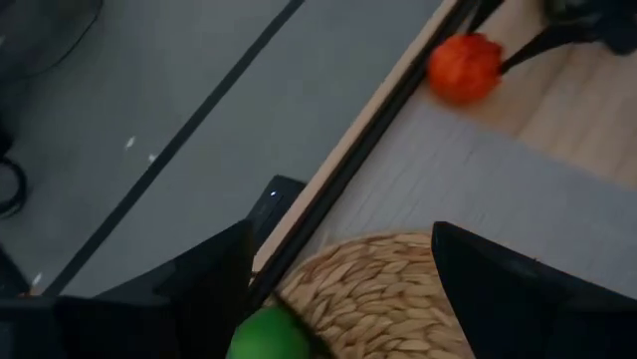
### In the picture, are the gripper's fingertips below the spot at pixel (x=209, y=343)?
No.

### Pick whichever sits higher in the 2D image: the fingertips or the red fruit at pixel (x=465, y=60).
In the 2D image, the red fruit at pixel (x=465, y=60) appears higher than the fingertips.

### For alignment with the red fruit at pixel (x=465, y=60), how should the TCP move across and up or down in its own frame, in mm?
Move the gripper 145 mm right and 61 mm up.

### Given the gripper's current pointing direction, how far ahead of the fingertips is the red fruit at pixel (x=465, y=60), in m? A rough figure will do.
Around 0.27 m forward.

